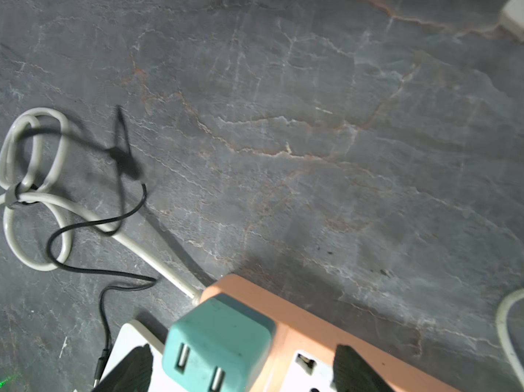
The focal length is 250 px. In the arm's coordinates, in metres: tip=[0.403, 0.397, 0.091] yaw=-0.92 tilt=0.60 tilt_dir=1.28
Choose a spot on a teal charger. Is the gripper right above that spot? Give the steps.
Teal charger: at (219, 340)
Spot straight below the gripper: (274, 319)
Error right in the picture ≈ -0.016 m
Error up in the picture ≈ -0.001 m
Picture right, in the arm's axes = (cos(yaw), sin(yaw)) = (cos(-0.92), sin(-0.92)) = (0.606, -0.796)
Picture up, in the arm's axes = (-sin(yaw), cos(yaw)) = (0.796, 0.606)
Move = error right × picture right + error up × picture up = -0.016 × (0.606, -0.796) + (-0.001) × (0.796, 0.606) = (-0.010, 0.012) m
New position = tip + move = (0.403, 0.397) + (-0.010, 0.012) = (0.393, 0.409) m
Distance to move = √((-0.010)² + 0.012²) = 0.016 m
Lined up (within 0.02 m)? 0.016 < 0.02, so yes
